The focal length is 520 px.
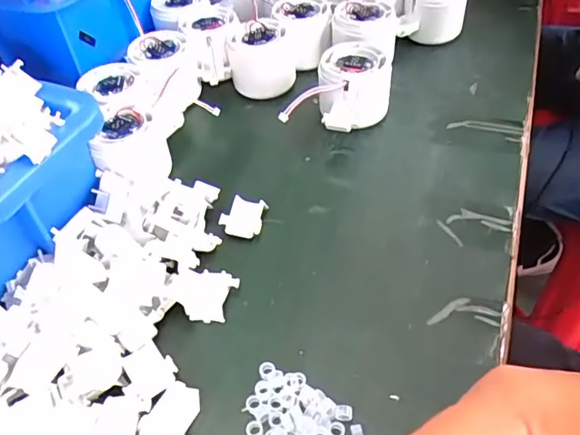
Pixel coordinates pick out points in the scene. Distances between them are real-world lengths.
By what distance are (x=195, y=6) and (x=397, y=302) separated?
35.2 centimetres

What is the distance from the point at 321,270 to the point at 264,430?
110mm

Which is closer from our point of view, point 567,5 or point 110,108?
point 110,108

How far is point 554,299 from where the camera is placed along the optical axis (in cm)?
81.7

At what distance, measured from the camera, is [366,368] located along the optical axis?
28.9 cm

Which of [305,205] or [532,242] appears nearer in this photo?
[305,205]

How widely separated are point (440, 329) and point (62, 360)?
0.702 ft

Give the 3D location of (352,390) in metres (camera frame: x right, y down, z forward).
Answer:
(0.034, 0.094, 0.281)

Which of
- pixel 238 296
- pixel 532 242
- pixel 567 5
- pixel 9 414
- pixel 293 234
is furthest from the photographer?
pixel 567 5

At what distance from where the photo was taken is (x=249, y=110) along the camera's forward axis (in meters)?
0.468

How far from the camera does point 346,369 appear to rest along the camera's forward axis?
0.951 ft

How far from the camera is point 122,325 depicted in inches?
11.87

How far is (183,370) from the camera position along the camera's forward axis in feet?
0.960

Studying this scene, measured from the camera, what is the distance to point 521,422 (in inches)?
6.52

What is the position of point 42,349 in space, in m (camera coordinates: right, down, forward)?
(-0.134, 0.072, 0.280)

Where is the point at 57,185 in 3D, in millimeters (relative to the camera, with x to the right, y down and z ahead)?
(-155, -21, 343)

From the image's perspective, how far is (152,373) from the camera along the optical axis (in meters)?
0.287

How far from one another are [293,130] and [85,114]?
17.4 centimetres

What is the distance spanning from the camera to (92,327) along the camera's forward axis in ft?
0.955

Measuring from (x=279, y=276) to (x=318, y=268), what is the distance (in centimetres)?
2.6

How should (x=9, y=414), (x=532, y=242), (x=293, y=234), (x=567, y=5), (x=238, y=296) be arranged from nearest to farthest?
1. (x=9, y=414)
2. (x=238, y=296)
3. (x=293, y=234)
4. (x=532, y=242)
5. (x=567, y=5)

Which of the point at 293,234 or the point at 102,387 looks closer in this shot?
the point at 102,387

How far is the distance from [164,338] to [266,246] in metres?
0.091
